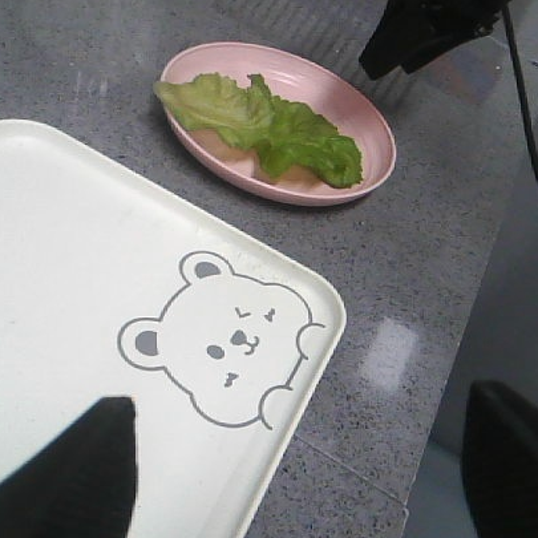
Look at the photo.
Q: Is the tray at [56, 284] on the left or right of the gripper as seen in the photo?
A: left
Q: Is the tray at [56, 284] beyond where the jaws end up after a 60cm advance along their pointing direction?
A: no
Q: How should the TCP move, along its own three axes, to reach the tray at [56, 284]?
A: left 13.0cm / down 7.4cm / forward 24.5cm
